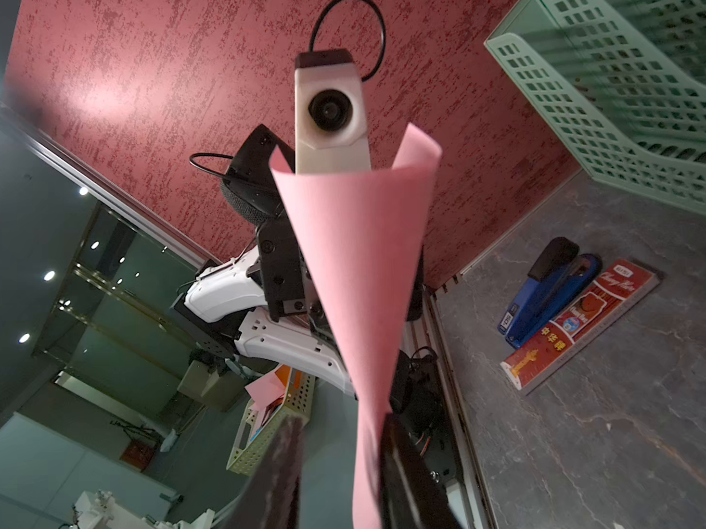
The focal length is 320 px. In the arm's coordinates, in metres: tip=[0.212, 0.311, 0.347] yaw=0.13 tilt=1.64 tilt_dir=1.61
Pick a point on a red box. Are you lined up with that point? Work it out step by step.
Red box: at (621, 286)
Going straight down, the gripper lands: below the picture
Error right in the picture: about 0.155 m
Error up in the picture: about 0.272 m
Picture right, in the arm's axes = (cos(yaw), sin(yaw)) = (cos(0.13), sin(0.13)) = (0.992, 0.130)
Picture up, in the arm's axes = (-sin(yaw), cos(yaw)) = (-0.130, 0.992)
Move = error right * picture right + error up * picture up = 0.155 * (0.992, 0.130) + 0.272 * (-0.130, 0.992) = (0.118, 0.290) m
Goal = tip + move = (0.212, 0.311) + (0.118, 0.290) = (0.330, 0.601) m
Distance to move = sqrt(0.118^2 + 0.290^2) = 0.313 m
Lined up (within 0.02 m)? 0.313 >= 0.02, so no
